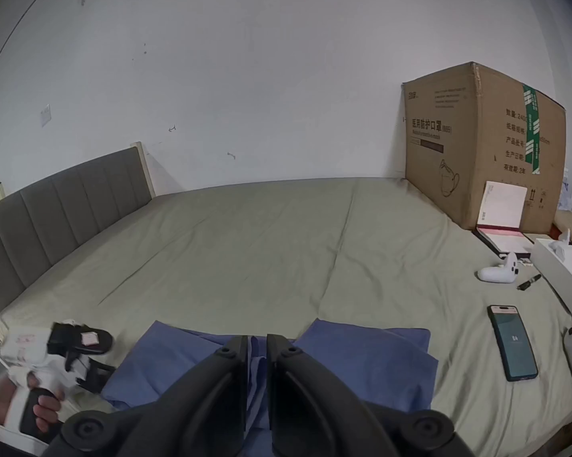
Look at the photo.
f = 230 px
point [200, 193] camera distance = 115 cm.
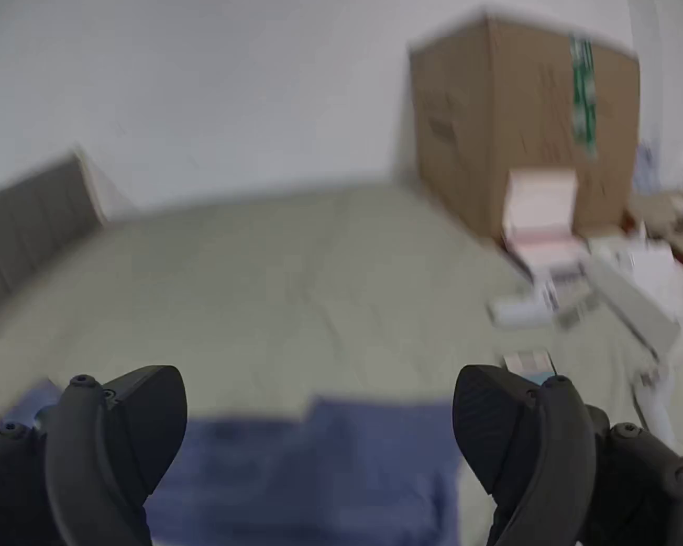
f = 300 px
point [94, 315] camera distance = 53 cm.
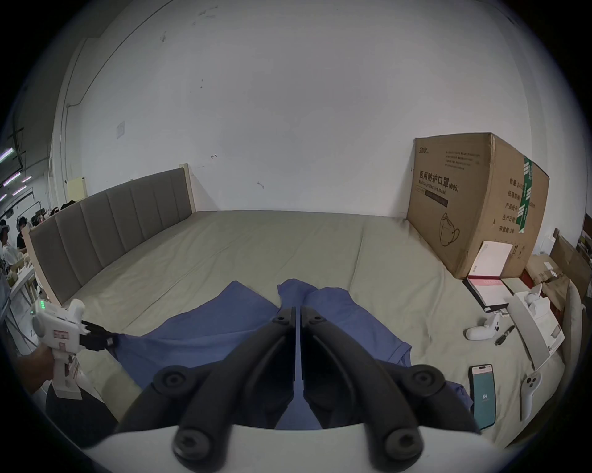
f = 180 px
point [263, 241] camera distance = 72 cm.
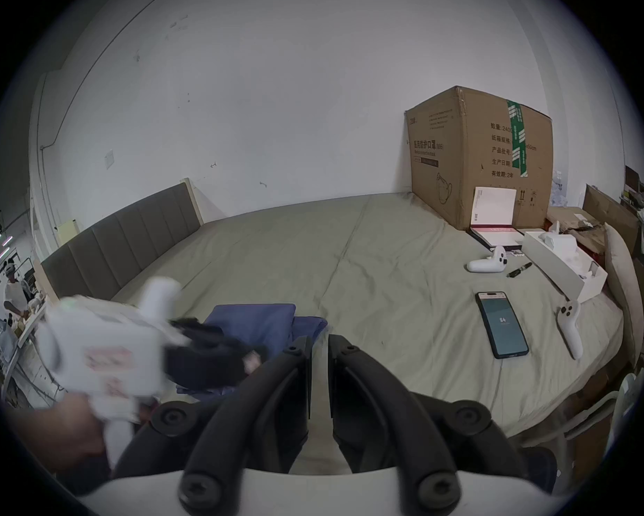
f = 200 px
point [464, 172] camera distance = 50 cm.
